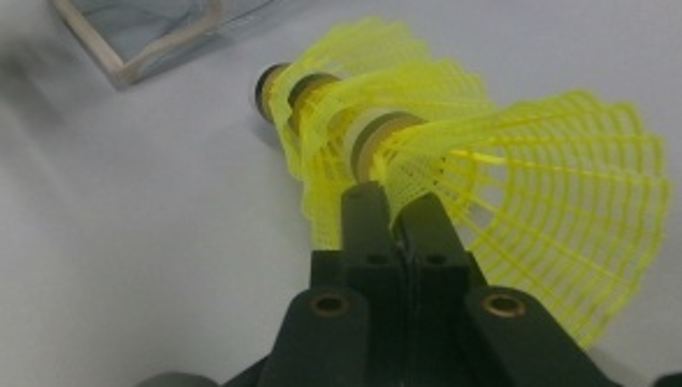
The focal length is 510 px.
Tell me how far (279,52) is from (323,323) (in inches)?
8.60

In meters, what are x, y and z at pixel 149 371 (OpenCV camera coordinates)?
(-0.059, 0.055, 0.156)

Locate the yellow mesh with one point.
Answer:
(499,181)

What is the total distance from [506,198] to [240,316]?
0.299 ft

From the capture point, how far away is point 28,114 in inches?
10.93

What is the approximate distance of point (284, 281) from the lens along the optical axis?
0.166 m

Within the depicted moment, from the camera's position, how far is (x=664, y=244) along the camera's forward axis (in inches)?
5.52

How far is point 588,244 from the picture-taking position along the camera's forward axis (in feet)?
0.441

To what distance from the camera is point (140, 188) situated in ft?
0.704

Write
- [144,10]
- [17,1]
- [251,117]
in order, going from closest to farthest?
[251,117], [144,10], [17,1]

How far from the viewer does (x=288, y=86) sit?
7.24 inches

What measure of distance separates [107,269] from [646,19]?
0.244 m

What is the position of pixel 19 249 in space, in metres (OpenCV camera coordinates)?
(-0.133, 0.023, 0.207)

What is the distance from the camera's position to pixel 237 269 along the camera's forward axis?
0.572 feet

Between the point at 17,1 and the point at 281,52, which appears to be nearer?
the point at 281,52

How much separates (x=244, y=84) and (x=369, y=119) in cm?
13.2

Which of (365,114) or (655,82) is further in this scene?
(655,82)

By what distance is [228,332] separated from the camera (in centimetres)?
15.9
